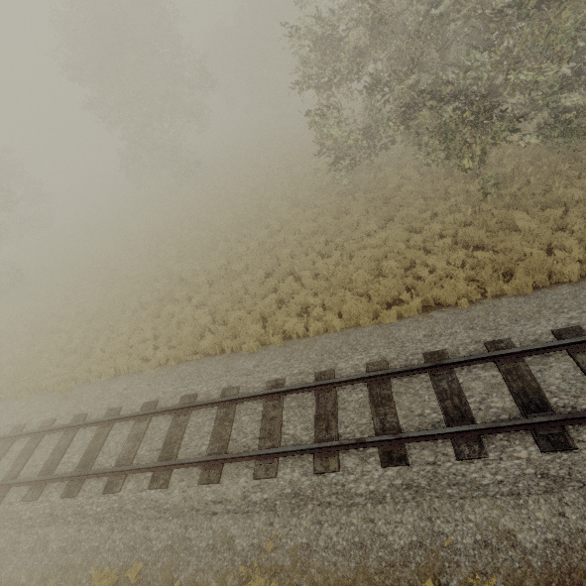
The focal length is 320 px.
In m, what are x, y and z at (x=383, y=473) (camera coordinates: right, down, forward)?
(1.76, 3.51, 6.19)

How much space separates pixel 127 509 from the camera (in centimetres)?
763

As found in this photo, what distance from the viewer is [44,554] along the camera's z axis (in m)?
7.66

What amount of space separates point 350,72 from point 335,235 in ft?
20.2

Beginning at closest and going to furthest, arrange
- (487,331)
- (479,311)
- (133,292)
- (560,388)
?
(560,388)
(487,331)
(479,311)
(133,292)

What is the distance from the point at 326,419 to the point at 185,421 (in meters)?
4.03

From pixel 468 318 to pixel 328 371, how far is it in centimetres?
392

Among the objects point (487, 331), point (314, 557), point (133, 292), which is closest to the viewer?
point (314, 557)

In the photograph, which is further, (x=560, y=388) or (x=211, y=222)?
(x=211, y=222)

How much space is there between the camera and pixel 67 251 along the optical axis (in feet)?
91.8

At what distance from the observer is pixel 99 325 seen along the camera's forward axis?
50.2 feet

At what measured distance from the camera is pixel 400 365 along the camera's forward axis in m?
7.79

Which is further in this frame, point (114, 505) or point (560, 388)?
point (114, 505)

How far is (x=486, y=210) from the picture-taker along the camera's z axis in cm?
1183

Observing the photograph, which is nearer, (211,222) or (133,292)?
(133,292)

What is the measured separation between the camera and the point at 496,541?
199 inches

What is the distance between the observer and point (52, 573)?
24.0ft

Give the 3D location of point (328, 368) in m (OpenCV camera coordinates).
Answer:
(0.96, 2.01, 8.50)

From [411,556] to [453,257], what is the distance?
325 inches

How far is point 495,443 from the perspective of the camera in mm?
5876

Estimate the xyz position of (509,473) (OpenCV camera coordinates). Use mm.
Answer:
(3765, 3138, 5498)
